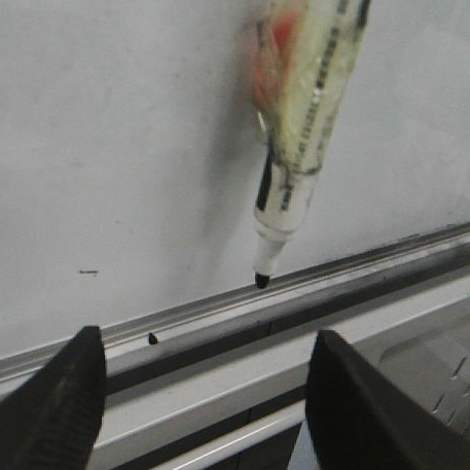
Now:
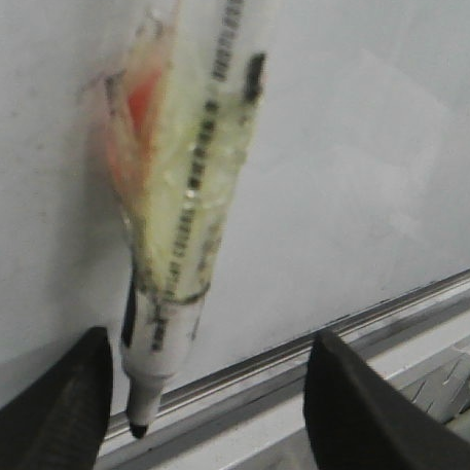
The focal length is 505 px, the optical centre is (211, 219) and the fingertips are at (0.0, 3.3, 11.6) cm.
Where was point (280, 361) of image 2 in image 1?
[359, 267]
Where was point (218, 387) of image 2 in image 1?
[310, 281]
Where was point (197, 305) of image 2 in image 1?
[314, 177]
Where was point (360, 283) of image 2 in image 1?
[430, 205]
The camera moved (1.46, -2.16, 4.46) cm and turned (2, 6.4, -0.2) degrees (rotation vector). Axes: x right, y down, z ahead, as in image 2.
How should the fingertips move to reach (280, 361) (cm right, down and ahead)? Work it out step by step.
In image 1: (359, 267)
Lens distortion: small
With the camera's turn undone = (359, 267) rotated by (-2, -6.4, 0.2) degrees = (300, 284)
Shift in y = 284 - 361 = -77 px
Pixels from centre = 284 - 219 = 65 px
Depth = (focal length * move down - pixels from centre * move ahead) / shift = (505 * (-2.16) - 65 * 4.46) / (-77) = (-1090.8 - 289.9) / (-77) = -1380.7 / (-77) = 17.9 cm
Right of the camera = (x - centre x) * depth / focal length = (280 - 211) * 17.9 / 505 = 2.4 cm
Down from the camera = (y - centre y) * depth / focal length = (361 - 219) * 17.9 / 505 = 5.0 cm
From the fingertips = (right, down, depth) - fingertips = (2.4, 5.0, 17.9) - (0.0, 3.3, 11.6) = (2.4, 1.7, 6.3) cm
Between the fingers? no
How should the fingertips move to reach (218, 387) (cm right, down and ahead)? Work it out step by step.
In image 1: (310, 281)
Lens distortion: small
With the camera's turn undone = (310, 281) rotated by (-2, -6.4, 0.2) degrees = (253, 298)
Shift in y = 298 - 387 = -89 px
Pixels from centre = 298 - 219 = 79 px
Depth = (focal length * move down - pixels from centre * move ahead) / shift = (505 * (-2.16) - 79 * 4.46) / (-89) = (-1090.8 - 352.34) / (-89) = -1443.14 / (-89) = 16.2 cm
Right of the camera = (x - centre x) * depth / focal length = (218 - 211) * 16.2 / 505 = 0.2 cm
Down from the camera = (y - centre y) * depth / focal length = (387 - 219) * 16.2 / 505 = 5.4 cm
From the fingertips = (right, down, depth) - fingertips = (0.2, 5.4, 16.2) - (0.0, 3.3, 11.6) = (0.2, 2.1, 4.6) cm
Between the fingers? no
